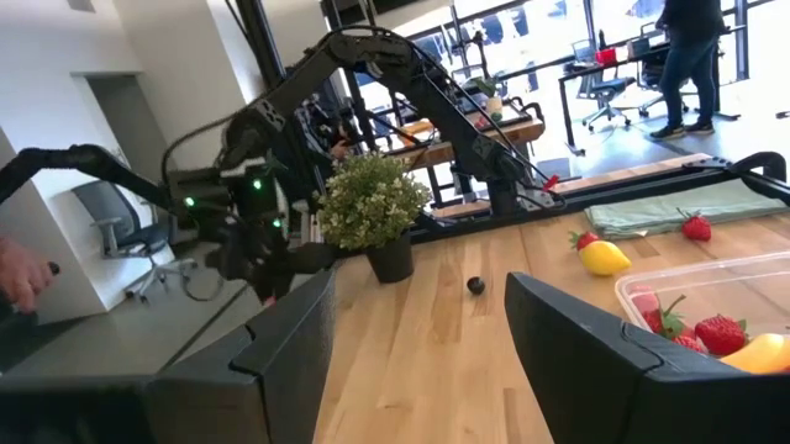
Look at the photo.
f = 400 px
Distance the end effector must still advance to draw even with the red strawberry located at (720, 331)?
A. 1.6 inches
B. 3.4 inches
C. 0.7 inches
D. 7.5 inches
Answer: D. 7.5 inches
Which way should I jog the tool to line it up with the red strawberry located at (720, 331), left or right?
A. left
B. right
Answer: B. right
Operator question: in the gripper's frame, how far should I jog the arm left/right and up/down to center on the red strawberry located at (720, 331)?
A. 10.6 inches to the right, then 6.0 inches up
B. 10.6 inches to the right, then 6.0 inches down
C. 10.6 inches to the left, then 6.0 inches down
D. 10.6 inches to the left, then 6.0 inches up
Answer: B. 10.6 inches to the right, then 6.0 inches down
